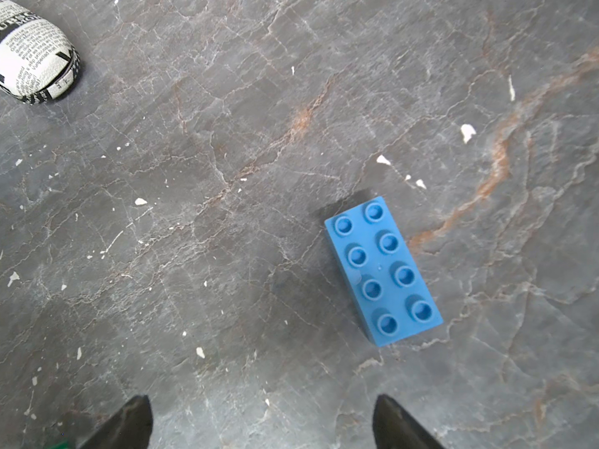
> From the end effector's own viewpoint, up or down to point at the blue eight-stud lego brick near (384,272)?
up
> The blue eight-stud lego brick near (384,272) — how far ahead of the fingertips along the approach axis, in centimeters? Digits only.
5.5
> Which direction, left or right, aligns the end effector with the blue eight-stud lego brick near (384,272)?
right
